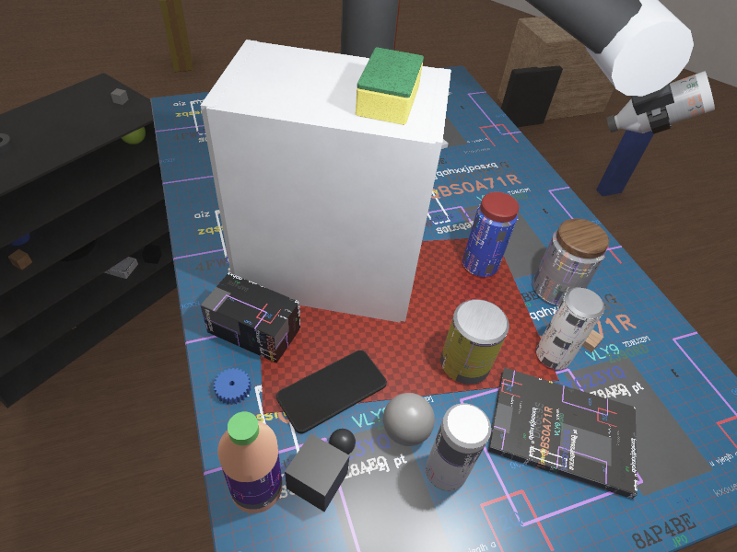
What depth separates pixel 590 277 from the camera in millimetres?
833

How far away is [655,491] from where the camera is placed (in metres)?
0.689

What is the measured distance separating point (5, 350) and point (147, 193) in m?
0.620

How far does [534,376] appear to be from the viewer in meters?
0.771

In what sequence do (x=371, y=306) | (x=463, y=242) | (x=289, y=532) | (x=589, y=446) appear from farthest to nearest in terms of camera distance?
(x=463, y=242), (x=371, y=306), (x=589, y=446), (x=289, y=532)

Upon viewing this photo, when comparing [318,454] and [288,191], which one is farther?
[288,191]

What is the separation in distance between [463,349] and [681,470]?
0.328 m

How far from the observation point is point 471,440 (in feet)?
1.884

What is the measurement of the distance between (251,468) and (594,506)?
429 mm

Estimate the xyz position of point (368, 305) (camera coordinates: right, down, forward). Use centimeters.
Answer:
(-0.1, 4.6, 81.9)

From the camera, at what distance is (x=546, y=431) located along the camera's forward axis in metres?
0.716

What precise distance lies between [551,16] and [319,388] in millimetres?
600

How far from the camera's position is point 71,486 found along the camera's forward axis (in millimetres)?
1484

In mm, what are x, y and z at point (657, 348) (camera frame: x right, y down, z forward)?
(451, 113, 841)

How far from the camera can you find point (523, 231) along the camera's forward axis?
99.8 centimetres

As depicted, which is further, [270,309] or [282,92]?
[270,309]

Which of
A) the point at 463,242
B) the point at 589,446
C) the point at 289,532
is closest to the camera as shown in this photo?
the point at 289,532

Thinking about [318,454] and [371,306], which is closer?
[318,454]

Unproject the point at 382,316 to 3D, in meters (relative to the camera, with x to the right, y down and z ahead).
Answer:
(0.022, 0.063, 0.833)

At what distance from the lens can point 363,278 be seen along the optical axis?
773mm

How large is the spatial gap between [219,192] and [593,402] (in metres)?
0.584

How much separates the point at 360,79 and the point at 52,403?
154.2 cm

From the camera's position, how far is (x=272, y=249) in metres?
0.760
